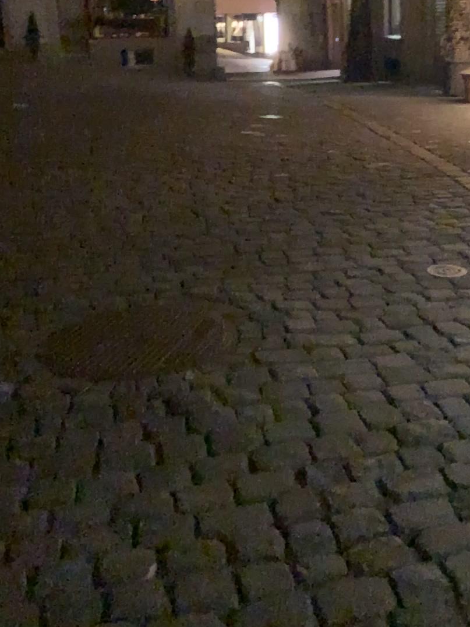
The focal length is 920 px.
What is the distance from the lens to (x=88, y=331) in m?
3.70

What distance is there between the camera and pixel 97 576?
2.31m

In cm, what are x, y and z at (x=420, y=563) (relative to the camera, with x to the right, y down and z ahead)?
(44, 59, 225)

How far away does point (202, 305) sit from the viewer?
12.9 feet

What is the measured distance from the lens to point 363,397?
309 cm

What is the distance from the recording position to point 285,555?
2.34 m

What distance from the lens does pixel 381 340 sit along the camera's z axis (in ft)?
11.6

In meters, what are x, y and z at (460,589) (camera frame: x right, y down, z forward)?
(0.51, 0.62, 2.15)

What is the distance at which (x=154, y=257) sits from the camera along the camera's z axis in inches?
180

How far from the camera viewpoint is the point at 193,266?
175 inches

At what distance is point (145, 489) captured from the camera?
2652mm

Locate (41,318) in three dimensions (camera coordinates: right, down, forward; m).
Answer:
(-0.79, 0.02, 3.86)
